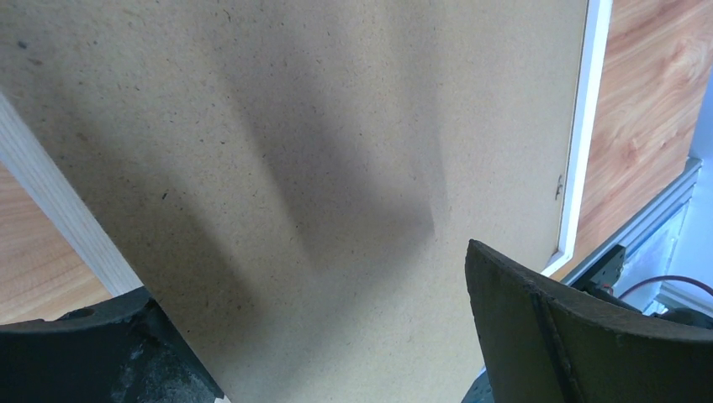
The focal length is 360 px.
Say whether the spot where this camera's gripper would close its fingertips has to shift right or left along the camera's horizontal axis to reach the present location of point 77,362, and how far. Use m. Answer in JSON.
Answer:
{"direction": "left", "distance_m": 0.043}

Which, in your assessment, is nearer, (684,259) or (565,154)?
(565,154)

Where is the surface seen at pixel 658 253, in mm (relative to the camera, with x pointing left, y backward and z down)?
(-499, -606, 81)

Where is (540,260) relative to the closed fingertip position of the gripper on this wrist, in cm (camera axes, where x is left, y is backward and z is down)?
(-16.8, -19.1, 3.5)

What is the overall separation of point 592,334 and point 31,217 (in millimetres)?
185

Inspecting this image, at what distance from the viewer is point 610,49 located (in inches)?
11.94

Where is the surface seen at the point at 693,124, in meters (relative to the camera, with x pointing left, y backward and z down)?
(-0.430, -0.468, -0.105)

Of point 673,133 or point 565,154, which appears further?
point 673,133

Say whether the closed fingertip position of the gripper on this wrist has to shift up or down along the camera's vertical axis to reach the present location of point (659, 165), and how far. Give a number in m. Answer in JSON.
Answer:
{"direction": "up", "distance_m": 0.068}

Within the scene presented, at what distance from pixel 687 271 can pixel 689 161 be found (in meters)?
0.239

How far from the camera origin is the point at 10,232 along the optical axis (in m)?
0.136

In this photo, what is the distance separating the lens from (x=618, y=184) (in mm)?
414

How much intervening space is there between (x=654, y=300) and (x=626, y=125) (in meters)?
0.525

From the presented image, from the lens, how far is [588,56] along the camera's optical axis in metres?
0.264

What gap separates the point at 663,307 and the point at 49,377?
0.928 meters

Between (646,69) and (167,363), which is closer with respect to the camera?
(167,363)

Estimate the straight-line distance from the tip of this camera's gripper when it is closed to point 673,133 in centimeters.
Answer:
49.7

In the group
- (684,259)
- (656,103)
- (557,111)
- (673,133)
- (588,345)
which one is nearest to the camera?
(588,345)

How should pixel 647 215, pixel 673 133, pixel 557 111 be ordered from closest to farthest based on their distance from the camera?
pixel 557 111
pixel 673 133
pixel 647 215

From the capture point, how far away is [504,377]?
108mm

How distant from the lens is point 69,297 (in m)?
0.155

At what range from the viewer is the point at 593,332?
6.8 centimetres

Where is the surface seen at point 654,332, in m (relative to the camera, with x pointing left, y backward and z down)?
(-0.050, -0.062, 0.022)

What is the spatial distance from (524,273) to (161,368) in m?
0.097

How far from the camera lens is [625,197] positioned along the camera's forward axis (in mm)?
442

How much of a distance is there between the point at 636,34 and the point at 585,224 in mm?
197

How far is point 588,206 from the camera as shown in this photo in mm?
395
